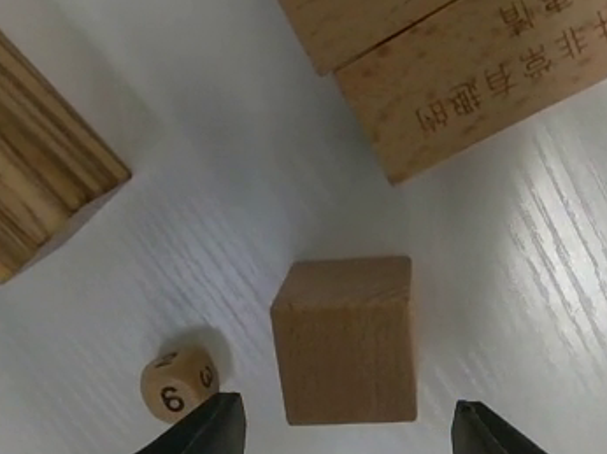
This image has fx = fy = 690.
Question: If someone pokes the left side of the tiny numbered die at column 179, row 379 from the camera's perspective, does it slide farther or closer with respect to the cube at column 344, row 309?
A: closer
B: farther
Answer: A

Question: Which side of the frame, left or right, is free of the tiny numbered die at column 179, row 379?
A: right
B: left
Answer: A

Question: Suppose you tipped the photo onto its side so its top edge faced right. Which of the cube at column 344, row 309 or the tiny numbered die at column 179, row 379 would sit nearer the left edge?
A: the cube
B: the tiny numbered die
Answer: B

